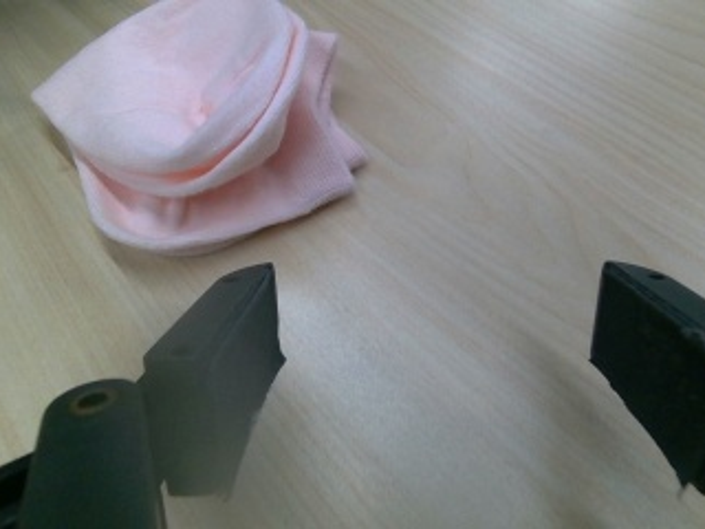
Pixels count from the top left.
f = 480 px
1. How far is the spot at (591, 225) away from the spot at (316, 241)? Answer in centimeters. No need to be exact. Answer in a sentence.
The actual distance between the spot at (591, 225) and the spot at (316, 241) is close to 8 centimeters.
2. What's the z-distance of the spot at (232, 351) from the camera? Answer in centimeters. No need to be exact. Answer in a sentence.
The range from the camera to the spot at (232, 351) is 7 centimeters.
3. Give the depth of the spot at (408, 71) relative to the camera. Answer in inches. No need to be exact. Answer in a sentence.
The distance from the camera to the spot at (408, 71) is 7 inches.
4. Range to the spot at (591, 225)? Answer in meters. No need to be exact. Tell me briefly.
The spot at (591, 225) is at a depth of 0.14 meters.
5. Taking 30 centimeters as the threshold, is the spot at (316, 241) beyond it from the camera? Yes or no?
no
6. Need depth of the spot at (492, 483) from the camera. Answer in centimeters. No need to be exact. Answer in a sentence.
The z-distance from the camera to the spot at (492, 483) is 10 centimeters.
